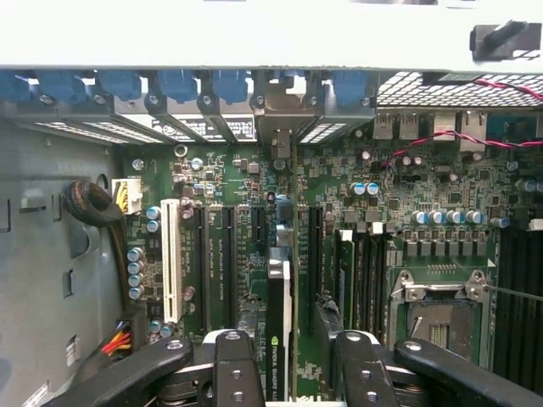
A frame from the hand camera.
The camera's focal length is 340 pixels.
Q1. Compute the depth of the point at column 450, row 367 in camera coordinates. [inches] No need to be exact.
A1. Depth: 4 inches.

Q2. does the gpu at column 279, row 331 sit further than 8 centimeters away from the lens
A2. Yes

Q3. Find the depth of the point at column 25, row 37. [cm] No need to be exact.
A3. It's about 9 centimeters away.

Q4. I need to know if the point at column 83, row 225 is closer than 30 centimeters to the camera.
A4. Yes

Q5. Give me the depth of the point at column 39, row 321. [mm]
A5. I'd estimate 159 millimeters.

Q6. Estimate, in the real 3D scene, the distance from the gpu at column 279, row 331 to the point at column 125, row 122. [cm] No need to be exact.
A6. Best guess: 13 centimeters.

